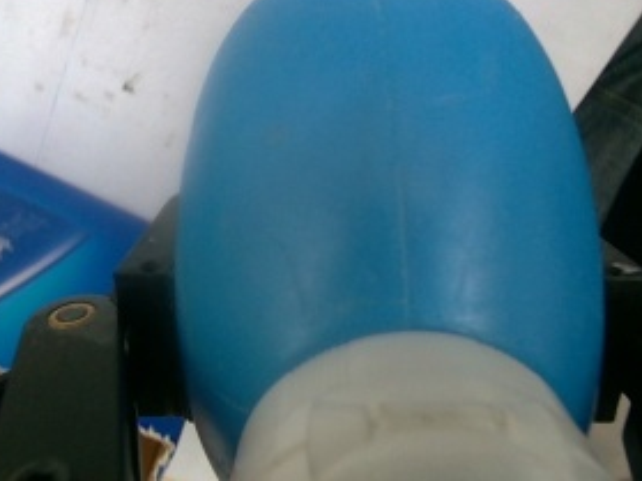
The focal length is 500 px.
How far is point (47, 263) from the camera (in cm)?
26.0
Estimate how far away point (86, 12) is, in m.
0.30
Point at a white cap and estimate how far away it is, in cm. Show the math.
Pixel: (413, 406)
Edges: (256, 406), (560, 406)
Span in pixels = 560 - 256 = 304 px
True span ≈ 3.4 cm
Distance = focal length · true span / span in pixels = 500 · 3.4 / 304 = 5.6 cm
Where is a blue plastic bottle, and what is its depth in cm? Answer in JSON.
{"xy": [390, 208], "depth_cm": 6.6}
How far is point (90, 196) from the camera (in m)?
0.34
